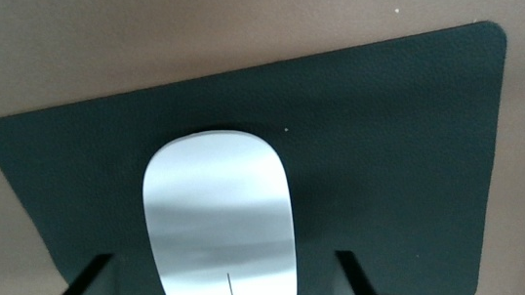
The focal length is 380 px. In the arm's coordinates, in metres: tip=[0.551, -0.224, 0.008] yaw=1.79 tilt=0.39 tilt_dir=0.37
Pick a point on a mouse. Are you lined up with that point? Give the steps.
Mouse: at (216, 196)
Where the gripper would land: (227, 260)
Offset right in the image: about -0.003 m
Offset up in the image: about 0.036 m
Image right, in the arm's axes = (cos(yaw), sin(yaw)) = (cos(1.79), sin(1.79)) = (-0.217, 0.976)
Image up, in the arm's axes = (-sin(yaw), cos(yaw)) = (-0.976, -0.217)
Move = offset right * image right + offset up * image up = -0.003 * (-0.217, 0.976) + 0.036 * (-0.976, -0.217) = (-0.034, -0.011) m
New position = tip + move = (0.551, -0.224) + (-0.034, -0.011) = (0.517, -0.235) m
Distance to move = sqrt((-0.034)^2 + (-0.011)^2) = 0.036 m
Lined up (within 0.02 m)? 0.036 >= 0.02, so no
